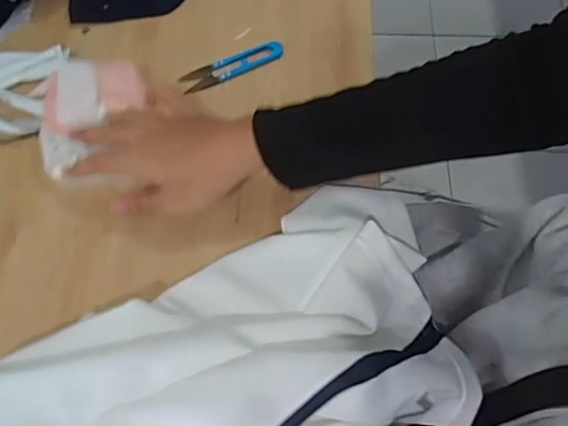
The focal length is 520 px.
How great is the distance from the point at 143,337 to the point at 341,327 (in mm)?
151

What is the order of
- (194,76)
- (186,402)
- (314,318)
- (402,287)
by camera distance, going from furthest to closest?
(194,76)
(402,287)
(314,318)
(186,402)

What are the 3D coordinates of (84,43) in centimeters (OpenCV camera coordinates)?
(-23.7, -20.1, 58.3)

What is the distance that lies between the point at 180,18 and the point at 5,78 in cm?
21.4

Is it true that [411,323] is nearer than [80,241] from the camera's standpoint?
Yes

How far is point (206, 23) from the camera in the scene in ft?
1.926

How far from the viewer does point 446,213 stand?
0.538 m

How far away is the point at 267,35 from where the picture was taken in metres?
0.585

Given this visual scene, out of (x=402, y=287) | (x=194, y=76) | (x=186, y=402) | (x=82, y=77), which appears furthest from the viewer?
(x=194, y=76)

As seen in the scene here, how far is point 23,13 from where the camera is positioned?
2.003ft

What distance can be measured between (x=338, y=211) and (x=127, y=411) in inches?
9.38

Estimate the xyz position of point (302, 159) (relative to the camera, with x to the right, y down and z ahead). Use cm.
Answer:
(1.4, -4.4, 41.9)

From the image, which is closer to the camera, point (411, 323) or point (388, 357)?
point (388, 357)

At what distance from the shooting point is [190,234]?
48.5 centimetres

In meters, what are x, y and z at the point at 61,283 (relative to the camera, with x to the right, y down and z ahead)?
(-0.207, 0.065, 0.470)

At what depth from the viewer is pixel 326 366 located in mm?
360

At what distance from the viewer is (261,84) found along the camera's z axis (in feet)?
1.847

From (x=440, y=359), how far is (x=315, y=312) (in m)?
0.099

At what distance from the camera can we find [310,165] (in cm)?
42.6

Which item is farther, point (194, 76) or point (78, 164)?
point (194, 76)

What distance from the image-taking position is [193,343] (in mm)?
383

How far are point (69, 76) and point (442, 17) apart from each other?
1642 millimetres

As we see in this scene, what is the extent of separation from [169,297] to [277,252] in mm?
98
